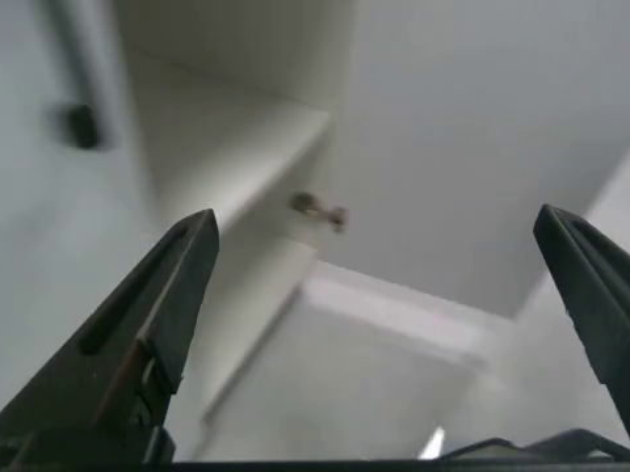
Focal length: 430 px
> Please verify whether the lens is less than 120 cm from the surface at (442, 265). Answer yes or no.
Yes.
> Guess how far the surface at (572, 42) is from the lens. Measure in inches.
Roughly 19.2 in.
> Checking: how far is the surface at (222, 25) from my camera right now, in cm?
Roughly 62.9 cm.
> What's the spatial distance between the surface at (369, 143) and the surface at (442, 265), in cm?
Roughly 26.5 cm.
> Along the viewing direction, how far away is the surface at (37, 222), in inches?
Roughly 10.2 in.
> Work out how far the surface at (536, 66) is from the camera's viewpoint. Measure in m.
Roughly 0.516 m.
